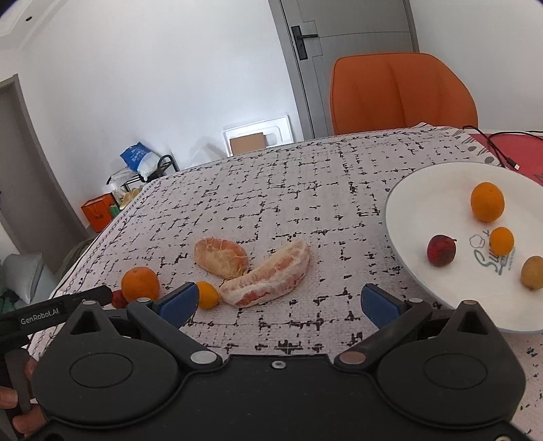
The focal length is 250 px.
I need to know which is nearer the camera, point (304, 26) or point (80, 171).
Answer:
Point (304, 26) is in front.
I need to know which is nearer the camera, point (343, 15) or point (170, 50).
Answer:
Point (343, 15) is in front.
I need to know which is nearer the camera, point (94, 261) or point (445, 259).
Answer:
Point (445, 259) is in front.
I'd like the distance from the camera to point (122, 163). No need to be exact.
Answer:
Point (122, 163) sits about 73 inches away.
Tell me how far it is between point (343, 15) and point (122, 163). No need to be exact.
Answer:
Looks like 80 inches.
